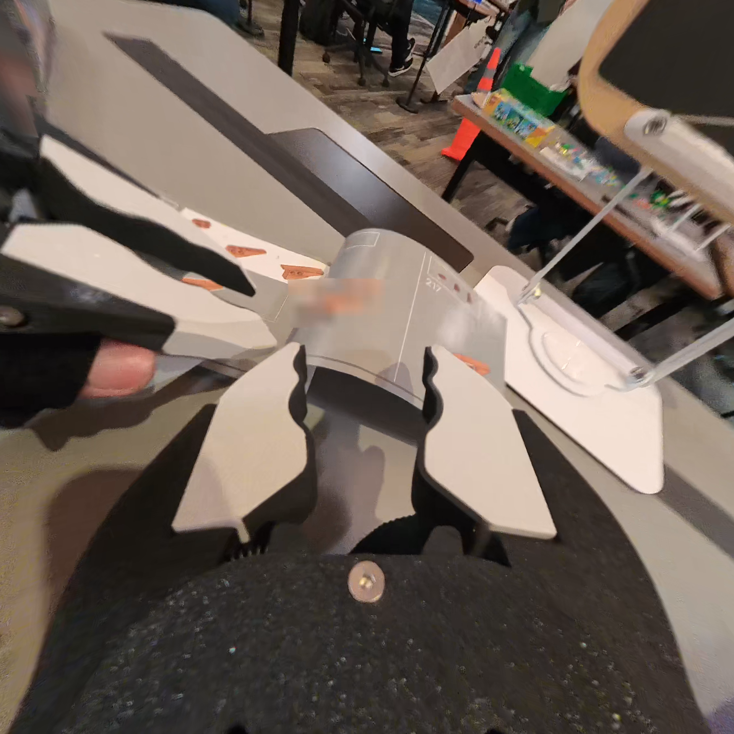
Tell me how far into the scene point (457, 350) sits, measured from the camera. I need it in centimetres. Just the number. 19.1
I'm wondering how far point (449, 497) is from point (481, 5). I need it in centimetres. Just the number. 463.1
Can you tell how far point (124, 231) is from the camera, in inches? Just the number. 4.9
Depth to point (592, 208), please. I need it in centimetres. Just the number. 114.4
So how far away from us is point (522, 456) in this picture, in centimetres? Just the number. 7.7
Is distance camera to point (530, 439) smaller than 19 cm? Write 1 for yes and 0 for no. 1
